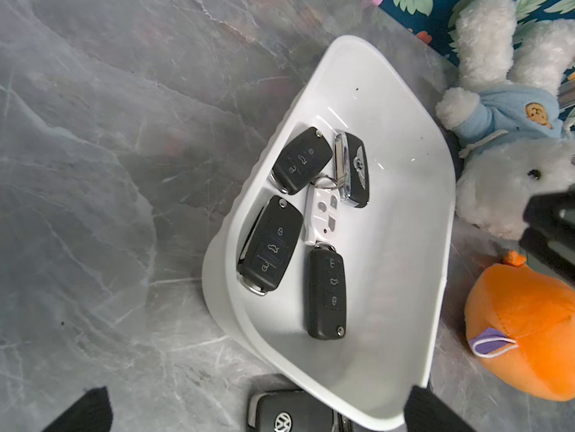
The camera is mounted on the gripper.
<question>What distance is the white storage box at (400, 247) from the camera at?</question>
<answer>277 mm.</answer>
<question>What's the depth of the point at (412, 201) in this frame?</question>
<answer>299 mm.</answer>
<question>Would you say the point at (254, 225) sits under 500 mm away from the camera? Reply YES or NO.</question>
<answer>YES.</answer>
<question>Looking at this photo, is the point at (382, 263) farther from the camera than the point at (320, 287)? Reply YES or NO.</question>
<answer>YES.</answer>
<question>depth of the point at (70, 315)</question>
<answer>151 mm.</answer>
